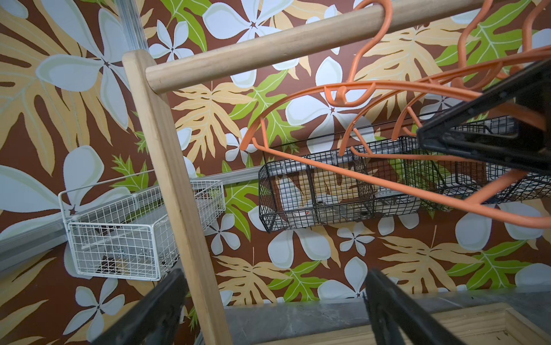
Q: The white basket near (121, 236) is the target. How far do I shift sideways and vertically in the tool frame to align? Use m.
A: 0.242 meters left; 0.137 meters down
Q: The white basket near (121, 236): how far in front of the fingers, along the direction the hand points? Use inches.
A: ~6.6 inches
